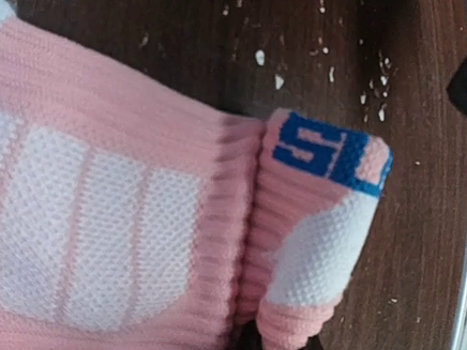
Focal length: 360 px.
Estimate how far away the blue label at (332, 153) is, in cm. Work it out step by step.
Real size ≈ 1.2 cm
Opposite edges: (324, 177), (342, 128)
Size in pixels = sqrt((342 - 324)^2 + (177 - 128)^2) = 52 px
Distance = focal length * real size / size in pixels = 360 * 1.2 / 52 = 8.3 cm
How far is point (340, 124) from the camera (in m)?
0.125
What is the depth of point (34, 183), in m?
0.057
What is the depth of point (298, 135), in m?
0.083
